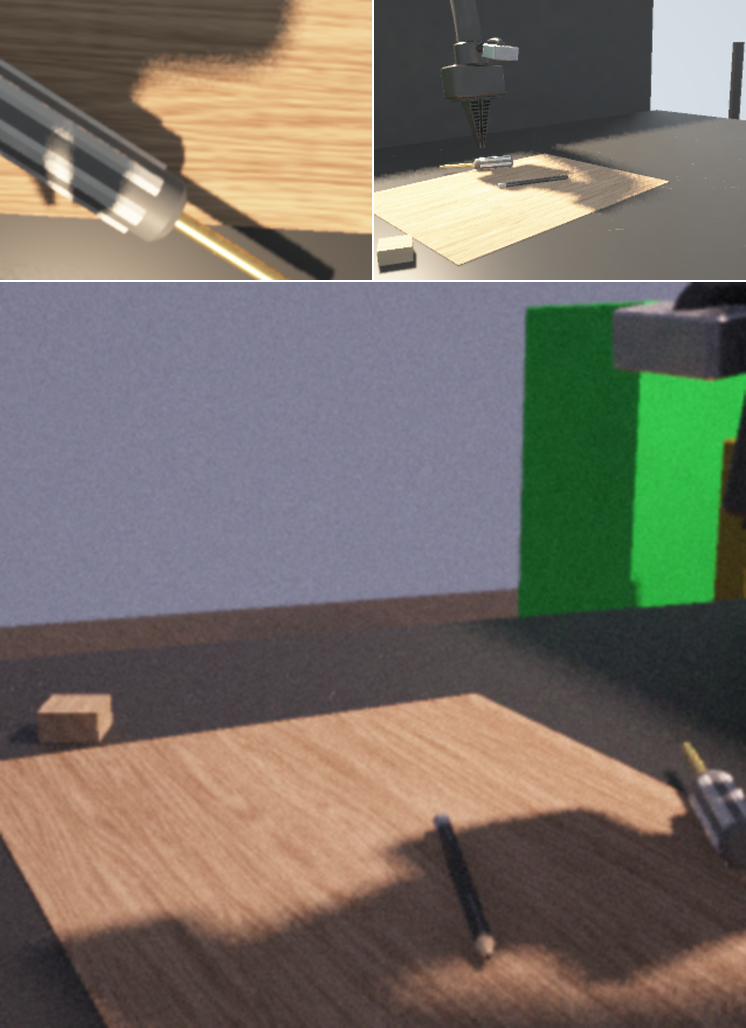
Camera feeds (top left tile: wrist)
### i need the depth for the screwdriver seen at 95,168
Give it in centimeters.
18

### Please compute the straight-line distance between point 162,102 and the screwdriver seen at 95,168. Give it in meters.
0.03

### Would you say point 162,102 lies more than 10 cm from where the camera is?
yes

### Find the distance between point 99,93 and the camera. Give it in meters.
0.20

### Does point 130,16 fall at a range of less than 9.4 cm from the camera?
no

